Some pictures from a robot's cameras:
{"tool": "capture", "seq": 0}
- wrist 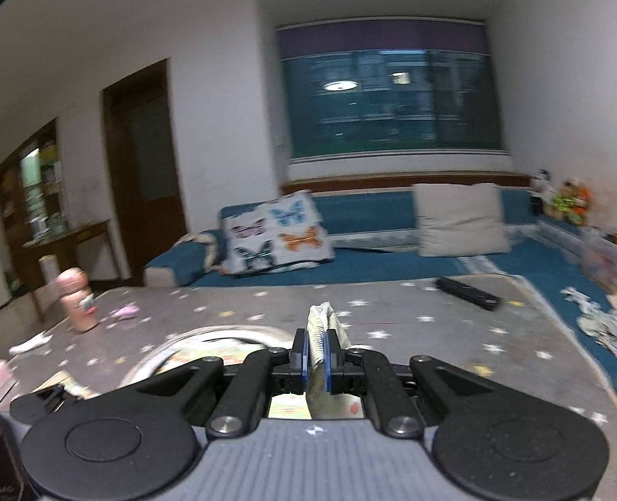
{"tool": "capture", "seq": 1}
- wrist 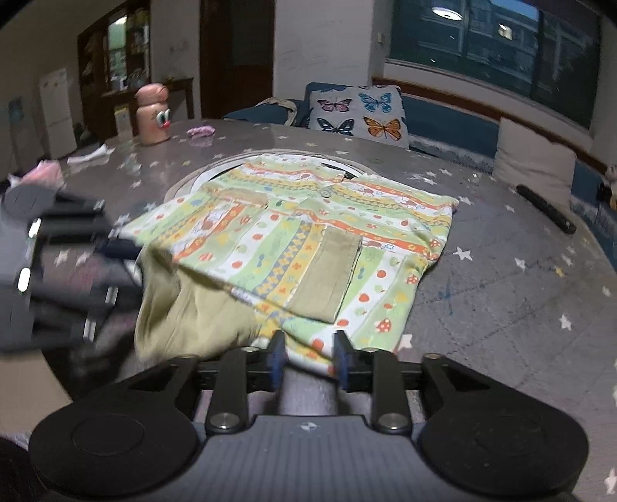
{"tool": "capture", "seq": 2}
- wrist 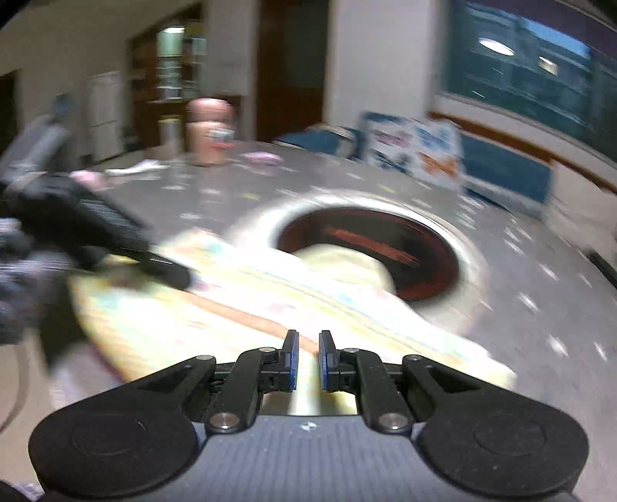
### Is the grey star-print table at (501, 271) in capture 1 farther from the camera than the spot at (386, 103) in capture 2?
No

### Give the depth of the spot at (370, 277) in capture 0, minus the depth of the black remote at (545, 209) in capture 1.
1.12 meters

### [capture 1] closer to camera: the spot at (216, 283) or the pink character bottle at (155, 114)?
The spot at (216, 283)

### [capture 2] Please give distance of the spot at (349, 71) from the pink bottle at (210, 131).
1.83 meters

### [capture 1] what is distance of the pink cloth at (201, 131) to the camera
0.60 meters

